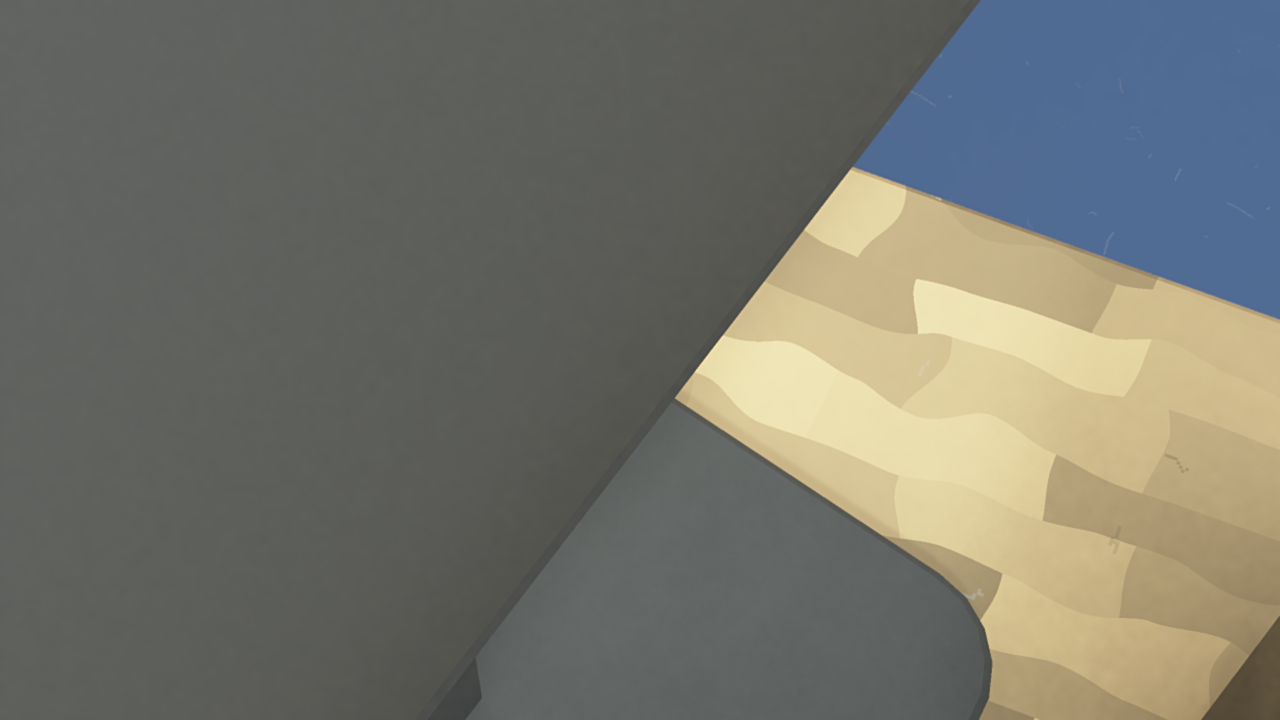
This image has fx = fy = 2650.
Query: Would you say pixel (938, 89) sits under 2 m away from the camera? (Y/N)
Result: Y.
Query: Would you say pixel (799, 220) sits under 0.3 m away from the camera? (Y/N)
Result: N.
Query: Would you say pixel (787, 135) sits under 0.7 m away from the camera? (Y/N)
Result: Y.
